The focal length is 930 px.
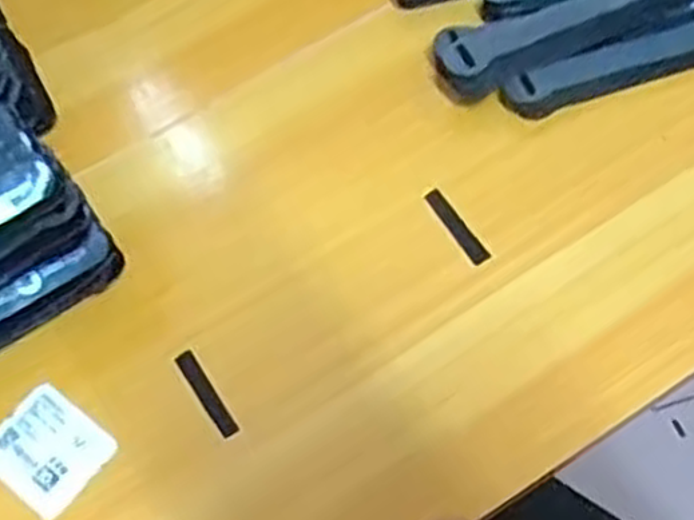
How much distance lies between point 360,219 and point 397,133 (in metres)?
0.060

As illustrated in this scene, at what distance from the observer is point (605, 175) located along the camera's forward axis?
0.514m

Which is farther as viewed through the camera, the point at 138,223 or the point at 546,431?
the point at 138,223

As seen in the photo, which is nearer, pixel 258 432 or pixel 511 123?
pixel 258 432

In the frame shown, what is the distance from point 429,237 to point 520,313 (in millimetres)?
67

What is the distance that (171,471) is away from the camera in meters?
0.473

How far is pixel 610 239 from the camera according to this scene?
0.508 meters

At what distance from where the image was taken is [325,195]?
0.545 m

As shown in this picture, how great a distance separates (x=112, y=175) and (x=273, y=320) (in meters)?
0.137

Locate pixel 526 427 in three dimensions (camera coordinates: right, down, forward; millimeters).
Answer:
(94, 88, 482)

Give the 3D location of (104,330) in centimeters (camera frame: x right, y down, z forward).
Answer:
(-12.9, 3.8, 51.4)

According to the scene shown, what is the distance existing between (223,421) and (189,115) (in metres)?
0.200

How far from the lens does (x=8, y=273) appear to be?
19.06 inches

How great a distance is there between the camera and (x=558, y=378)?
491 mm

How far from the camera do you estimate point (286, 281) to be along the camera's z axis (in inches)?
20.55

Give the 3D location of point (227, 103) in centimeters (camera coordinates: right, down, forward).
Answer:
(-7.2, -9.5, 58.0)

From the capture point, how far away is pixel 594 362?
0.495 metres

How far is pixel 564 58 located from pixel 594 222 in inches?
3.91

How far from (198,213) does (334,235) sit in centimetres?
8.1

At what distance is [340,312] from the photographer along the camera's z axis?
1.671ft

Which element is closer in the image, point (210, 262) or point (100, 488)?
point (100, 488)
